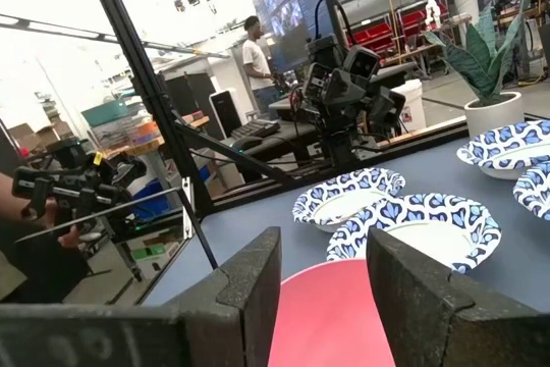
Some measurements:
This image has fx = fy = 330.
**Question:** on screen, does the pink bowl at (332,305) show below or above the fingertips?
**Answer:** In the image, the pink bowl at (332,305) is below the fingertips.

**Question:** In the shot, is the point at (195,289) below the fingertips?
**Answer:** Yes.

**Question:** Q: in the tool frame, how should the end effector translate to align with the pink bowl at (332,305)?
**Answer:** It needs 2.5 cm right and 15.7 cm down.

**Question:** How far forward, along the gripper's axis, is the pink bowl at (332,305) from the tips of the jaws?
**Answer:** 15.1 cm along the approach axis.

